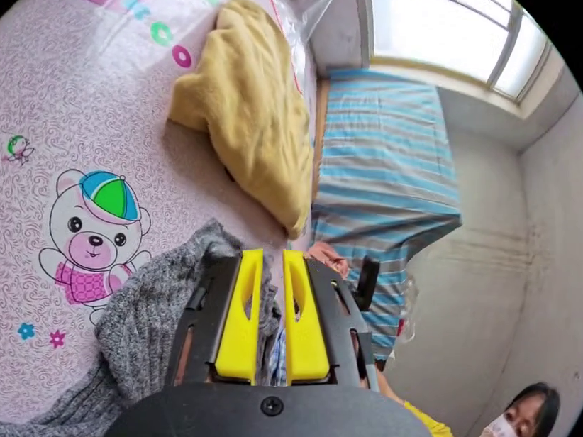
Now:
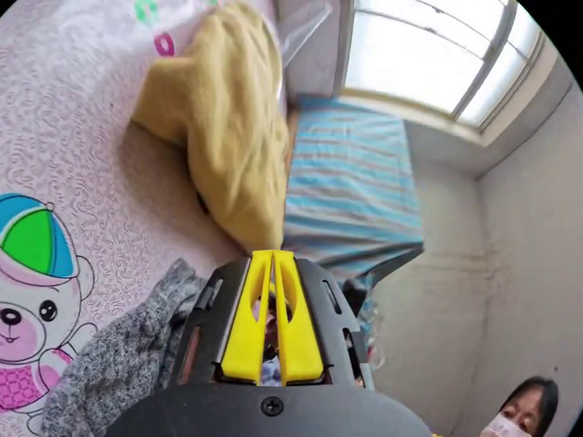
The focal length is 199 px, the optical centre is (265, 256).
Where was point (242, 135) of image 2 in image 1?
[250, 118]
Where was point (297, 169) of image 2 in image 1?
[330, 140]
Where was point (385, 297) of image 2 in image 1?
[420, 270]
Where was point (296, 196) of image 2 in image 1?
[330, 166]
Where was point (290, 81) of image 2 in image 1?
[316, 54]
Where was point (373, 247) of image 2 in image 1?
[409, 218]
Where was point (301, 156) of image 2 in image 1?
[333, 127]
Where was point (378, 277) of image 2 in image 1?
[413, 248]
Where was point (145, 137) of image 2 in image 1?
[179, 129]
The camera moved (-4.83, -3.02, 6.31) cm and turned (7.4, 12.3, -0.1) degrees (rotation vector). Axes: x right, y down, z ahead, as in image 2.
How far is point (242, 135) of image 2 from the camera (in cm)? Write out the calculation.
In image 1: (250, 118)
Lens distortion: too large to triangulate
Estimated depth ≈ 19.1 cm
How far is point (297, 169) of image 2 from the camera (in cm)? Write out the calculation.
In image 1: (330, 140)
Lens distortion: too large to triangulate
Estimated depth ≈ 125.1 cm
